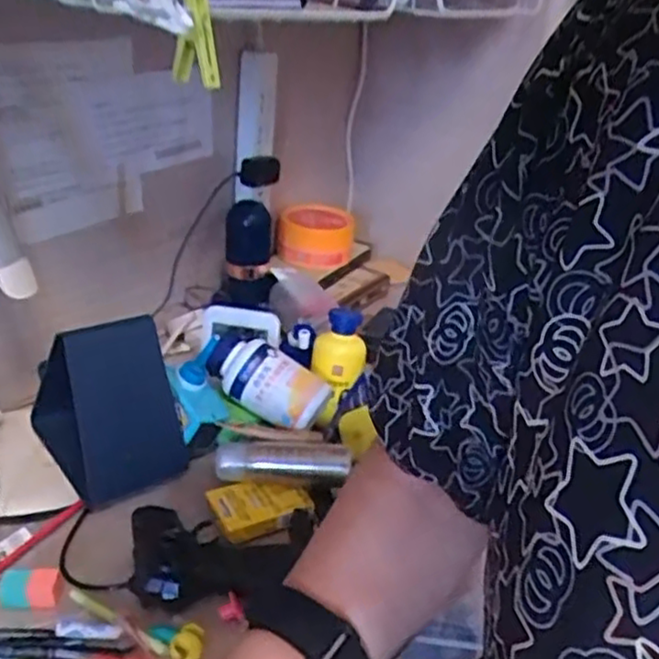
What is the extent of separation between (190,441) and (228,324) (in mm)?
143

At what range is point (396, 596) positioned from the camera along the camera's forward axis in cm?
34.3

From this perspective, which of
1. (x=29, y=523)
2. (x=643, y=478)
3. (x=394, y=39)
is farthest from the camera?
(x=394, y=39)

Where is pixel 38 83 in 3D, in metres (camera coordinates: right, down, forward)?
(-0.272, -0.229, 0.649)

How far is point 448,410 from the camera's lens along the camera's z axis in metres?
0.314

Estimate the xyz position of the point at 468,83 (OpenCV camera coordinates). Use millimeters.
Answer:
(199, -353, 999)

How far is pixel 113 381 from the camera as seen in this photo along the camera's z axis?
0.654m

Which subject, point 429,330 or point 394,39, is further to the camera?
point 394,39

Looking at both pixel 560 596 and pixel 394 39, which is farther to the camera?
pixel 394 39

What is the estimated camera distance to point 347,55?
96.6 centimetres

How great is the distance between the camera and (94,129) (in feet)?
2.398

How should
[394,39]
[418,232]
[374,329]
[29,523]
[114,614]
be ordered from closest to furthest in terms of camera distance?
[114,614] → [29,523] → [374,329] → [394,39] → [418,232]

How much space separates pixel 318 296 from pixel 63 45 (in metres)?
0.463

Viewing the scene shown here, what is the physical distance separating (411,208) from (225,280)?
1.138ft

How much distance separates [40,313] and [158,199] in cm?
18.9

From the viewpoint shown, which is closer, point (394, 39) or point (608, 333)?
point (608, 333)

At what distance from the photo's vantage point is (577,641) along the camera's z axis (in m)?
0.186

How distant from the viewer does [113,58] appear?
72.1cm

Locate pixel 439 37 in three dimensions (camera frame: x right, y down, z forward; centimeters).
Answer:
(15.3, -40.8, 97.2)

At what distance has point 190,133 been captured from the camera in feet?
2.703

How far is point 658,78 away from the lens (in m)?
0.211

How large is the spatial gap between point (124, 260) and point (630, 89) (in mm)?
683

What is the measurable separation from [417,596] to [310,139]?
2.528ft
